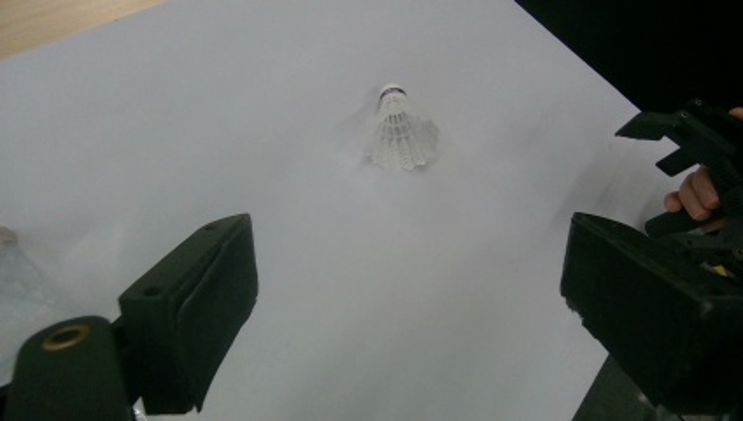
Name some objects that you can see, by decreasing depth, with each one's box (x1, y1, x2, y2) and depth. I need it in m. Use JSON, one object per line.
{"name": "white shuttlecock", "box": [366, 84, 438, 170], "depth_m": 0.350}
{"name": "clear plastic bag", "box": [0, 226, 72, 386], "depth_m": 0.234}

